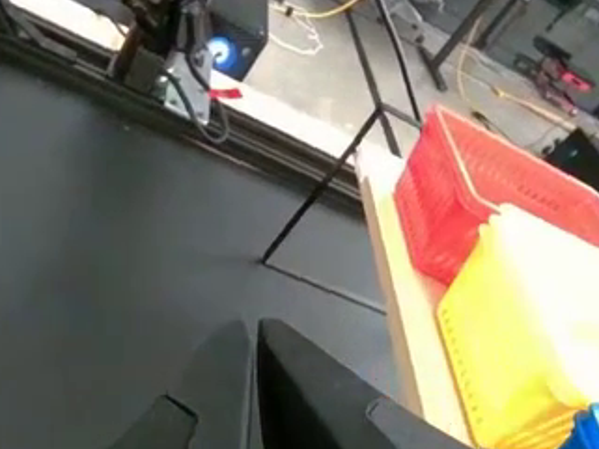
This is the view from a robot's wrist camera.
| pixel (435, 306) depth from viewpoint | 368 mm |
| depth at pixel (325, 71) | 3369 mm |
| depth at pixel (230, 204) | 595 mm |
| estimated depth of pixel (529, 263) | 323 mm |
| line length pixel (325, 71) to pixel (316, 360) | 3388 mm |
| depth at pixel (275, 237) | 597 mm |
